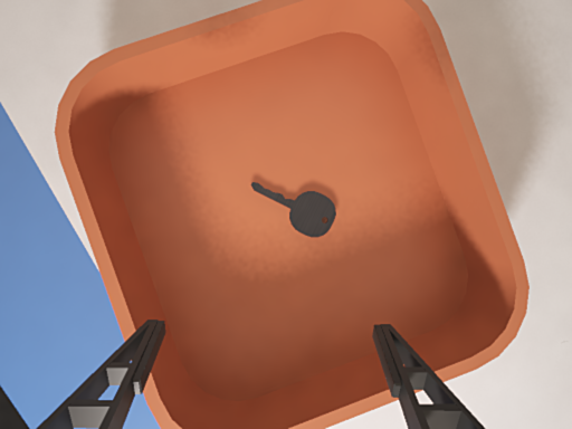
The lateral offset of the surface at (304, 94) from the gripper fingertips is 0.02 meters right.
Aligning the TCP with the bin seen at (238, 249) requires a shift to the left.
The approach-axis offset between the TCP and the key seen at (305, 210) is 0.10 meters.
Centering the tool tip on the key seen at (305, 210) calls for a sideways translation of 0.02 meters right.
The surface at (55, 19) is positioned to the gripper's left.
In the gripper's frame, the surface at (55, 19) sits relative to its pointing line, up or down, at 0.11 meters up.
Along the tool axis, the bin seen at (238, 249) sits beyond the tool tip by 0.09 meters.
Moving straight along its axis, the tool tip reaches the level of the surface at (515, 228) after 0.11 meters.
